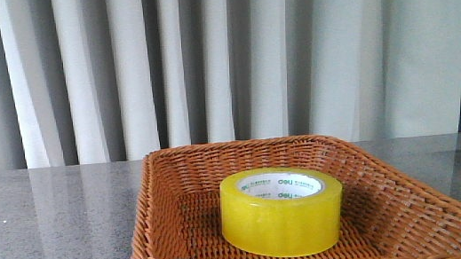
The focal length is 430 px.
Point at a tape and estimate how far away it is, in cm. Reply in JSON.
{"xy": [280, 212], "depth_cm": 36.9}
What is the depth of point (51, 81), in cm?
76.5
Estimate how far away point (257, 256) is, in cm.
39.5
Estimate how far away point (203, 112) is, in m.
0.790
